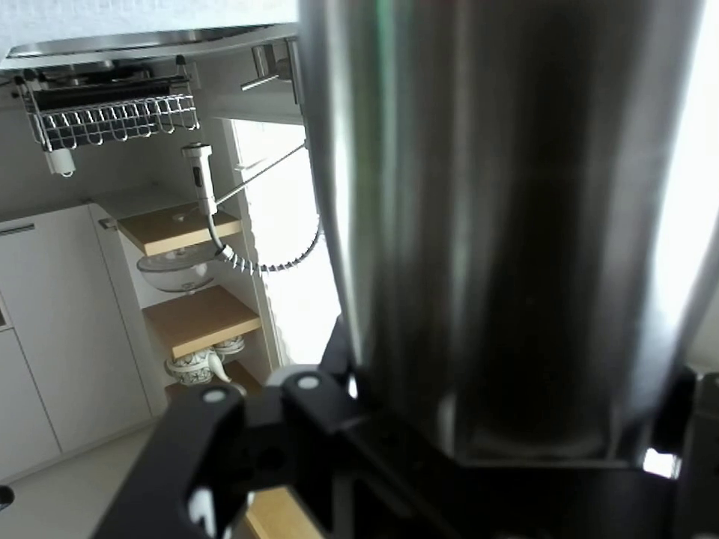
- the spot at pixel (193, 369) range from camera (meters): 1.9
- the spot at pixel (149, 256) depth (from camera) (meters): 1.7
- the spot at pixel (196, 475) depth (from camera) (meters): 0.1
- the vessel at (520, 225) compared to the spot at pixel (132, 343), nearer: vessel at (520, 225)
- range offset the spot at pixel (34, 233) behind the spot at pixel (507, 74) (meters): 2.2
